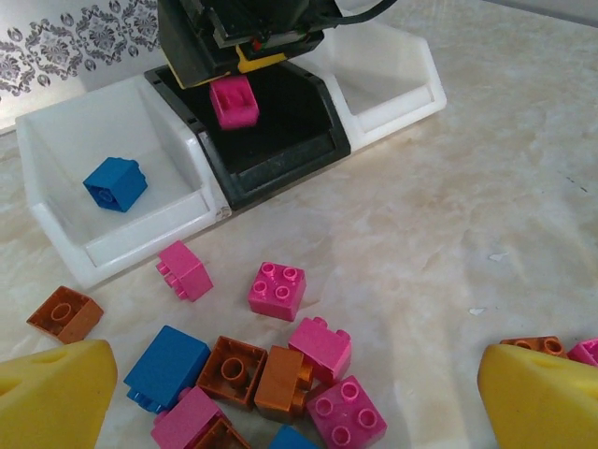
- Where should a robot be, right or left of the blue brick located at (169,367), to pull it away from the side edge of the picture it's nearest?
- right
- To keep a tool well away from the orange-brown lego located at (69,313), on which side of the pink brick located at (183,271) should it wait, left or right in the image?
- right
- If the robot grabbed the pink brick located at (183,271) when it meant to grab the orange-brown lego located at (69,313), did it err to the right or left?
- right
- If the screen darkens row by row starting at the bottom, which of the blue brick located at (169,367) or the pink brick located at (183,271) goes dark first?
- the blue brick
